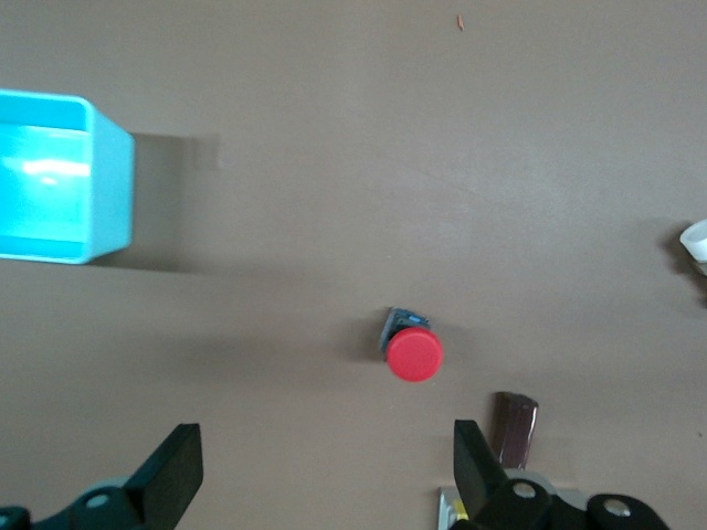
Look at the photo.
Side to side, the width of the red button is about 40 mm.
The estimated depth of the red button from the camera is 307 mm.
